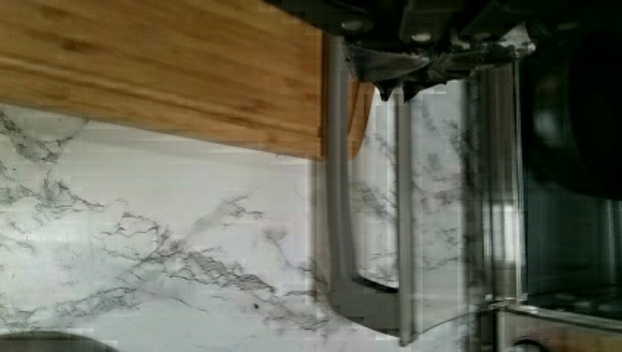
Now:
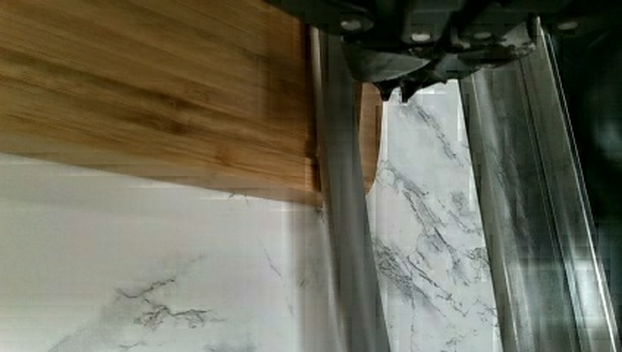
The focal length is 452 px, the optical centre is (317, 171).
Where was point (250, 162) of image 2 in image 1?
[286, 140]
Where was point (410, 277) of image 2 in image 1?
[383, 206]
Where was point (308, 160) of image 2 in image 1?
[319, 139]
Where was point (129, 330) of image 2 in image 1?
[227, 218]
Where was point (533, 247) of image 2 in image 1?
[481, 193]
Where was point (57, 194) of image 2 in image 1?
[197, 154]
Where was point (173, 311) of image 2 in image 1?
[247, 211]
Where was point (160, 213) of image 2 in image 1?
[241, 164]
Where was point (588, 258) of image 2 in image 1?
[514, 204]
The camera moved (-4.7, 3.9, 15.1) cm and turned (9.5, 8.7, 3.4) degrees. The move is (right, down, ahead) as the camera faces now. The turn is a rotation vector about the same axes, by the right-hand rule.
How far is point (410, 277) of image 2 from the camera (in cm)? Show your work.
In image 1: (383, 206)
Lens distortion: small
Without the rotation = (383, 206) rotated by (-9.5, -8.7, -3.4) degrees = (319, 280)
Disparity in x = 319 - 410 = -91 px
Pixels from centre = 319 - 317 = 2 px
Depth = (focal length * move right - pixels from centre * move ahead) / disparity = (452 * (-4.7) - 2 * 15.1) / (-91) = (-2124.4 - 30.2) / (-91) = -2154.6 / (-91) = 23.7 cm
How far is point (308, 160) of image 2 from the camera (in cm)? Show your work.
In image 1: (319, 139)
Lens distortion: small
Without the rotation = (319, 139) rotated by (-9.5, -8.7, -3.4) degrees = (250, 216)
Disparity in x = 250 - 308 = -58 px
Pixels from centre = 250 - 317 = -67 px
Depth = (focal length * move right - pixels from centre * move ahead) / disparity = (452 * (-4.7) - (-67) * 15.1) / (-58) = (-2124.4 - (-1011.7)) / (-58) = -1112.7 / (-58) = 19.2 cm
